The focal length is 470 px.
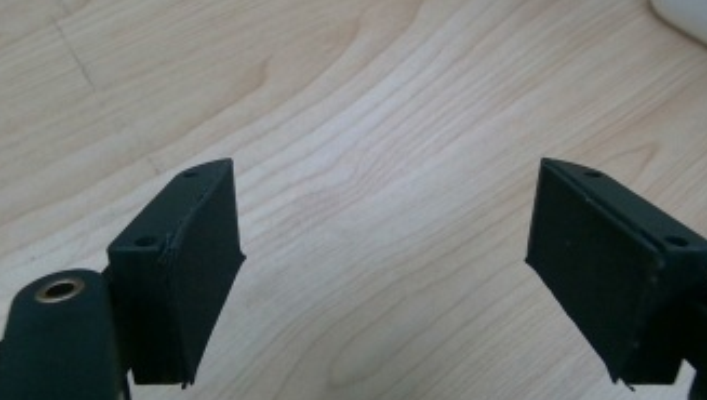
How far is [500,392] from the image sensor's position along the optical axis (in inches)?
5.43

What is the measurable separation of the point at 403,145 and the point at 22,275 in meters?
0.141

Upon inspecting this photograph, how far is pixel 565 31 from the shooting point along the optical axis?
0.217 m

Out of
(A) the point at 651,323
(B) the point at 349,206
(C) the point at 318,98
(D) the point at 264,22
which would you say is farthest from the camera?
(D) the point at 264,22

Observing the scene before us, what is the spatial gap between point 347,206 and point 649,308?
109 mm

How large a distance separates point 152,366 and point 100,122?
0.478ft

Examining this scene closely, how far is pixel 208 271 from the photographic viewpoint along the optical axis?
0.086 m

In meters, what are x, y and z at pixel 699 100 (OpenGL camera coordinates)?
(0.145, 0.042, -0.196)

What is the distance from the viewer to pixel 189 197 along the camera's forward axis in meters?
0.084

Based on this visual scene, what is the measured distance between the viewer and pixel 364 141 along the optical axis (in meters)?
0.184

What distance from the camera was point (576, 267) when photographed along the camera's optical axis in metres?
0.089

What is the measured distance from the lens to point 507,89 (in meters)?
0.198

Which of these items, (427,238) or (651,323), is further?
(427,238)

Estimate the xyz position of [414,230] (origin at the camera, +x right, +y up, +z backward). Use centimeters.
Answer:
(2.1, -1.0, -16.5)

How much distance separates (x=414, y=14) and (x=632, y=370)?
0.617 ft

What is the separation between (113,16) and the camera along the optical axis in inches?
8.74

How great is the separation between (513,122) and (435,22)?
0.066 metres

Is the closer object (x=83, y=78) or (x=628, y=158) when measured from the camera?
(x=628, y=158)

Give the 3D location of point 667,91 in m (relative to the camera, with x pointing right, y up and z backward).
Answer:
(0.133, 0.046, -0.198)

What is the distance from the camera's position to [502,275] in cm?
15.7

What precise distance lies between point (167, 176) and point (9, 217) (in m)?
0.057

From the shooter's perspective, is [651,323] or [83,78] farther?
[83,78]

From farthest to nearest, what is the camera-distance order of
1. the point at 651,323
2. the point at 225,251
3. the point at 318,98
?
1. the point at 318,98
2. the point at 225,251
3. the point at 651,323
